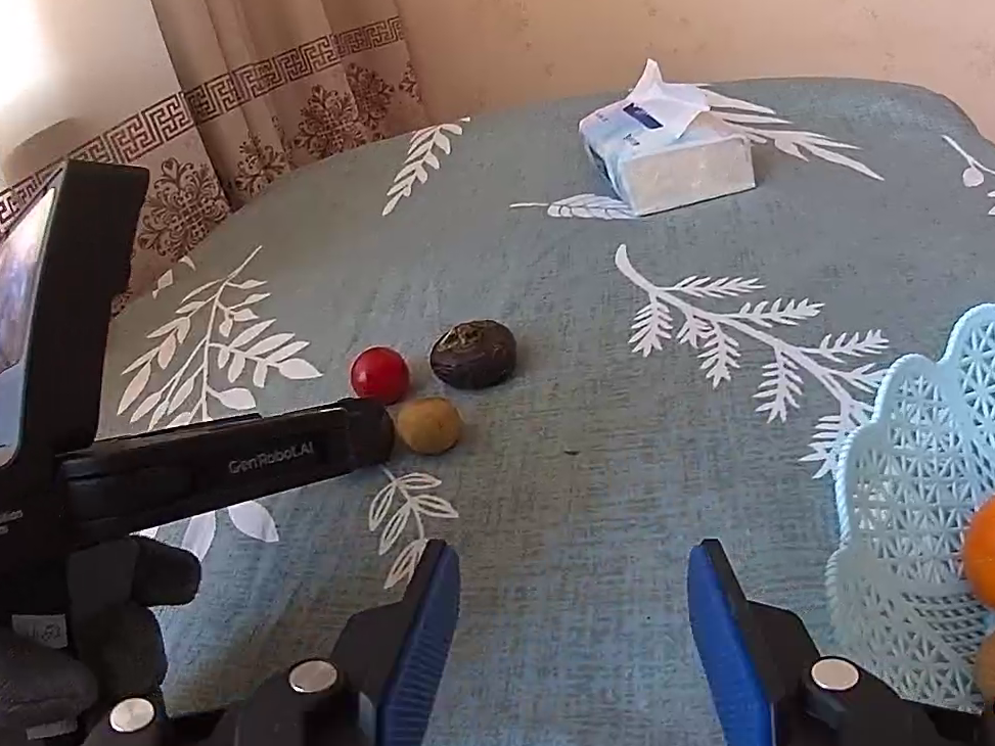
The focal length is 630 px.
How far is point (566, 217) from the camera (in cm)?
41.9
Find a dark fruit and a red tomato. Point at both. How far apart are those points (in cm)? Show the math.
Dark fruit: pixel (475, 355), depth ≈ 29.2 cm
Red tomato: pixel (378, 373), depth ≈ 29.8 cm
Difference across the image ≈ 5.0 cm
Depth difference = 29.8 - 29.2 = 0.6 cm
Distance = √(difference across the image² + depth difference²) = √(5.0² + 0.6²) = 5.0 cm
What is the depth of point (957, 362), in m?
0.178
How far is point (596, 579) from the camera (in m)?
0.204
